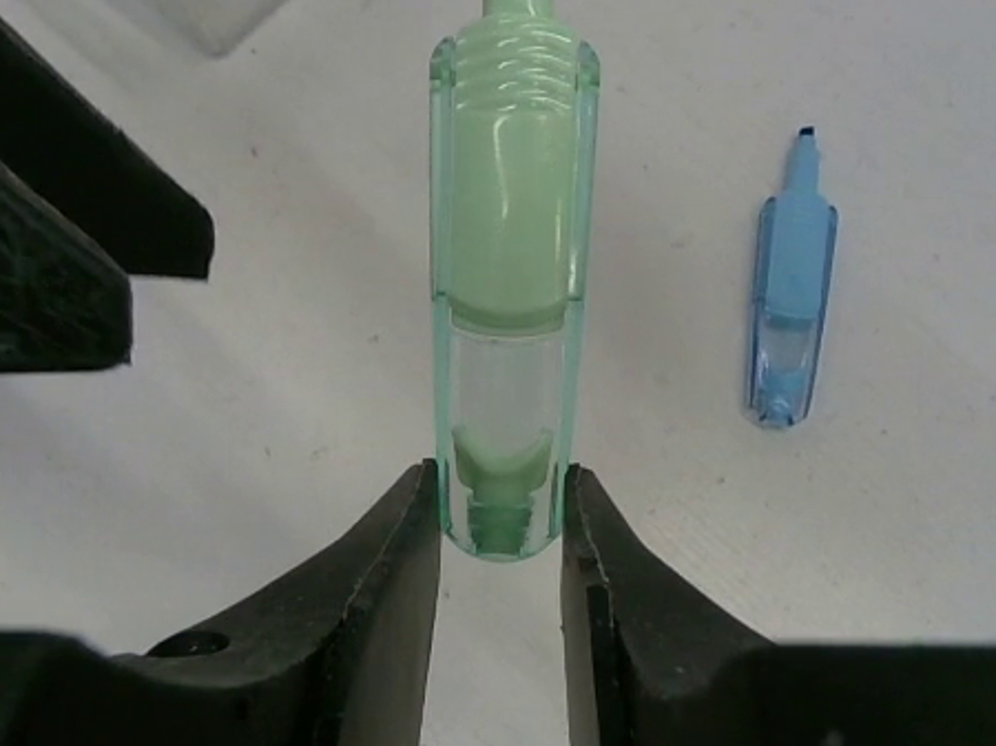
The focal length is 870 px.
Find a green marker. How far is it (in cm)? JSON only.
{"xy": [516, 76], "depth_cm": 13.1}
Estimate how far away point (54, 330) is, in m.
0.108
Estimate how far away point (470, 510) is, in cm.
14.0
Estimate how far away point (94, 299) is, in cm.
10.9
